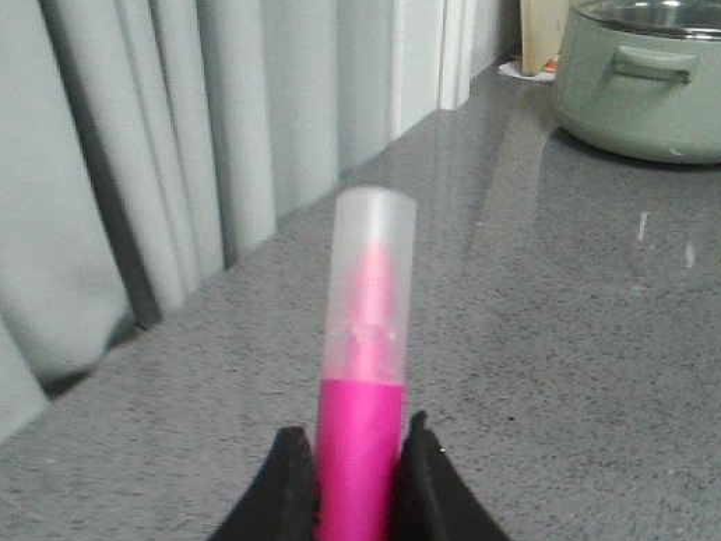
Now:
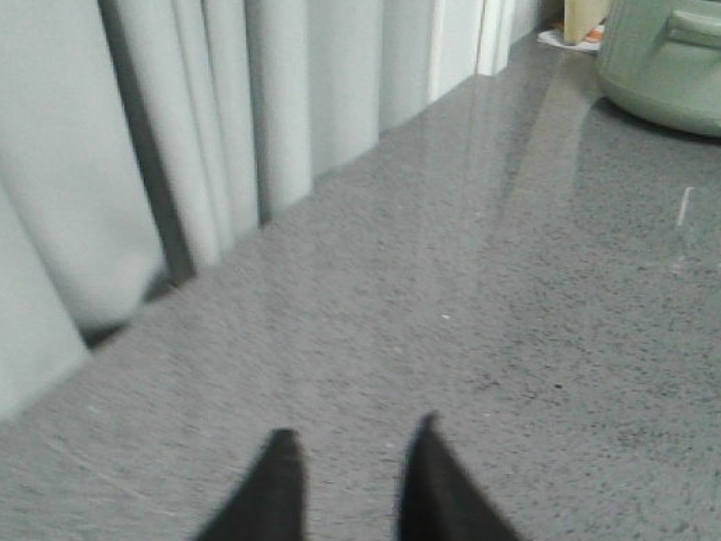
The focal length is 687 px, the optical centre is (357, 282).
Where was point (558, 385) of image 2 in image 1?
[511, 417]
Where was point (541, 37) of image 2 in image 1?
[501, 69]
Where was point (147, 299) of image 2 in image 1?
[110, 347]
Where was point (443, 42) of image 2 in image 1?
[403, 80]
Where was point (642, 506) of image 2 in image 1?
[588, 538]
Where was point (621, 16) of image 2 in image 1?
[571, 51]
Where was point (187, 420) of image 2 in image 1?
[144, 467]
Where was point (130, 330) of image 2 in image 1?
[91, 378]
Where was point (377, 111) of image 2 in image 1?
[339, 149]
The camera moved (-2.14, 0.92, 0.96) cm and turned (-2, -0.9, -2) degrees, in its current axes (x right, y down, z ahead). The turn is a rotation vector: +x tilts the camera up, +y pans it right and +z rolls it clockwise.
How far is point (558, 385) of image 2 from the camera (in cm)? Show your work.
Match in image 1: (511, 417)
Lens distortion: small
Corrected for the turn = (511, 417) rotated by (2, 0.9, 2) degrees = (517, 398)
Disparity in x = 517 - 558 = -41 px
Pixels from centre = 517 - 357 = 160 px
Depth = (focal length · move right - pixels from centre · move ahead) / disparity = (687 · (-2.14) - 160 · 0.96) / (-41) = (-1470.18 - 153.6) / (-41) = -1623.78 / (-41) = 39.6 cm
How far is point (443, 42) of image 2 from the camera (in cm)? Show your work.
Match in image 1: (403, 80)
Lens distortion: small
Corrected for the turn = (403, 80) rotated by (2, 0.9, 2) degrees = (422, 55)
Disparity in x = 422 - 443 = -21 px
Pixels from centre = 422 - 357 = 65 px
Depth = (focal length · move right - pixels from centre · move ahead) / disparity = (687 · (-2.14) - 65 · 0.96) / (-21) = (-1470.18 - 62.4) / (-21) = -1532.58 / (-21) = 73.0 cm
